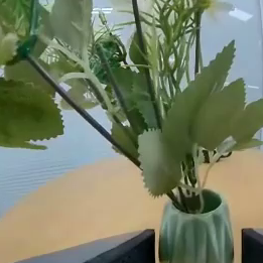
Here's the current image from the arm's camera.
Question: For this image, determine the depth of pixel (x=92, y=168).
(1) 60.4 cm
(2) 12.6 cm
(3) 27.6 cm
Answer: 1

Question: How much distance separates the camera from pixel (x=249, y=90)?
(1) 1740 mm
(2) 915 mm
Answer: 2

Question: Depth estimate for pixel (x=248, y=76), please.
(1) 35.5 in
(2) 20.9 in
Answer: 1

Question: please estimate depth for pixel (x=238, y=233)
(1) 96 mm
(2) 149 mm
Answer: 2

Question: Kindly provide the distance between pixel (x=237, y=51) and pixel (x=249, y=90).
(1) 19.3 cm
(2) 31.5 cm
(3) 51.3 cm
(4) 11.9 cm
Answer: 2

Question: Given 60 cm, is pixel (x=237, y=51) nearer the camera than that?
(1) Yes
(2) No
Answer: 2

